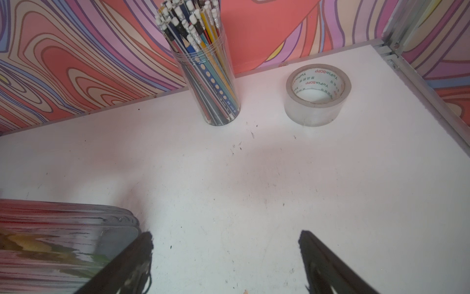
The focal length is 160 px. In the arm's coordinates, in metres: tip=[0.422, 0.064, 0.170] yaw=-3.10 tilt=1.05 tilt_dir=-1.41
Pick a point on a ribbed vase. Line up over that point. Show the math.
Ribbed vase: pixel (64, 241)
Where the gripper would land: (251, 252)
Offset right in the image ~ -0.193 m
Offset up in the image ~ 0.005 m
Image right, in the arm's axes = (cos(yaw), sin(yaw)) = (cos(-3.10), sin(-3.10)) = (-0.999, -0.042)
Image up, in the arm's axes = (-sin(yaw), cos(yaw)) = (0.042, -0.999)
Move = offset right * image right + offset up * image up = -0.193 * (-0.999, -0.042) + 0.005 * (0.042, -0.999) = (0.193, 0.003) m
New position = tip + move = (0.422, 0.064) + (0.193, 0.003) = (0.615, 0.067) m
Length of the move = sqrt(0.193**2 + 0.003**2) = 0.193 m
Lined up before moving (within 0.02 m)? 0.193 >= 0.02, so no
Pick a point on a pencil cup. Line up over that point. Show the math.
Pencil cup: pixel (203, 77)
Where the gripper would land: (251, 252)
Offset right in the image ~ -0.047 m
Offset up in the image ~ 0.212 m
Image right, in the arm's axes = (cos(yaw), sin(yaw)) = (cos(-3.10), sin(-3.10)) = (-0.999, -0.042)
Image up, in the arm's axes = (-sin(yaw), cos(yaw)) = (0.042, -0.999)
Move = offset right * image right + offset up * image up = -0.047 * (-0.999, -0.042) + 0.212 * (0.042, -0.999) = (0.056, -0.210) m
New position = tip + move = (0.422, 0.064) + (0.056, -0.210) = (0.478, -0.146) m
Length of the move = sqrt(0.056**2 + (-0.210)**2) = 0.217 m
Lined up before moving (within 0.02 m)? 0.217 >= 0.02, so no
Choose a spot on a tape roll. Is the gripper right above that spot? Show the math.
Tape roll: pixel (317, 93)
Where the gripper would land: (251, 252)
Offset right in the image ~ 0.151 m
Offset up in the image ~ 0.250 m
Image right, in the arm's axes = (cos(yaw), sin(yaw)) = (cos(-3.10), sin(-3.10)) = (-0.999, -0.042)
Image up, in the arm's axes = (-sin(yaw), cos(yaw)) = (0.042, -0.999)
Move = offset right * image right + offset up * image up = 0.151 * (-0.999, -0.042) + 0.250 * (0.042, -0.999) = (-0.140, -0.256) m
New position = tip + move = (0.422, 0.064) + (-0.140, -0.256) = (0.282, -0.192) m
Length of the move = sqrt((-0.140)**2 + (-0.256)**2) = 0.292 m
Lined up (within 0.02 m)? 0.292 >= 0.02, so no
